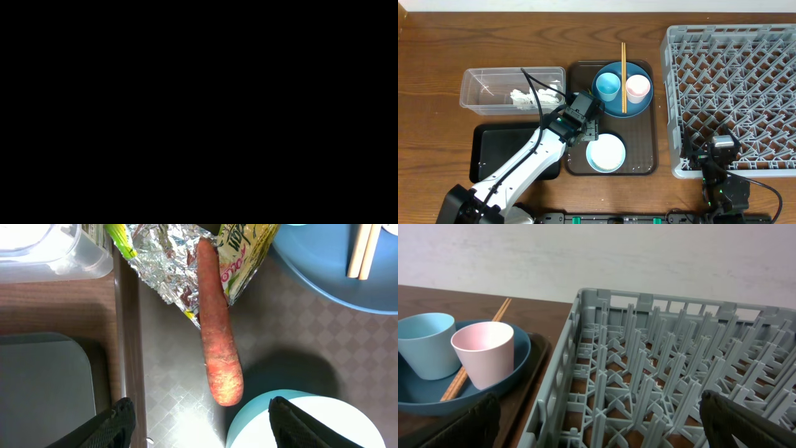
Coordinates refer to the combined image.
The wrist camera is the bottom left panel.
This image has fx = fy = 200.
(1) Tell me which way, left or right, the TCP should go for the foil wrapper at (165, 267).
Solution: Left, as far as I can tell.
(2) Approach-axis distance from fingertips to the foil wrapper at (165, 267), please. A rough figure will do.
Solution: Close to 10 centimeters.
